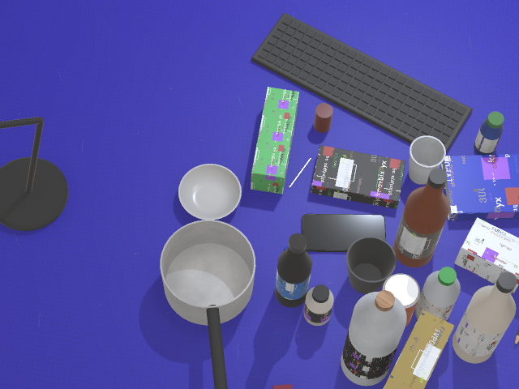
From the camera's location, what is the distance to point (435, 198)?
6.794 ft

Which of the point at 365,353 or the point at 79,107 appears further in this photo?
the point at 79,107

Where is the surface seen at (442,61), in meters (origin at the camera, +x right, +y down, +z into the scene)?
(0.371, -0.269, 2.484)

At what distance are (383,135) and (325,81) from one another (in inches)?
6.35

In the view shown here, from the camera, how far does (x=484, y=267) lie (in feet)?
7.341

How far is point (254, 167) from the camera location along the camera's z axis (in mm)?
2288

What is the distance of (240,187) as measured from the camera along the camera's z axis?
91.13 inches

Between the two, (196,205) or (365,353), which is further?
(196,205)

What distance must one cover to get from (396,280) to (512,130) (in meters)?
0.473

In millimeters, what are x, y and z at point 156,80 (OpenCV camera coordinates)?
(-207, -228, 2448)

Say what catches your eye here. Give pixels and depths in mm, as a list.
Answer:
- bottle [422,221]: 2110 mm

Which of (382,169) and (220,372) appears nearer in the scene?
(220,372)

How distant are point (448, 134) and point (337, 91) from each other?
0.234 metres

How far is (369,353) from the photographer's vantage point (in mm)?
2025

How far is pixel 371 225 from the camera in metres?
2.308

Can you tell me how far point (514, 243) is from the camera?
2.224m

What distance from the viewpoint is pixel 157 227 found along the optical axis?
230.5 cm

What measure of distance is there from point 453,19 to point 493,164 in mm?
363
